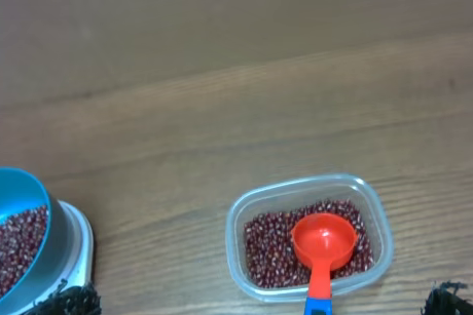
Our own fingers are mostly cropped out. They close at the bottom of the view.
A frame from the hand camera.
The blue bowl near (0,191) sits 17.1 inches from the gripper's fingertips.
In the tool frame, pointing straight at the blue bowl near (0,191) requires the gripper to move down.
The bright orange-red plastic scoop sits 11.1 inches from the gripper's fingertips.
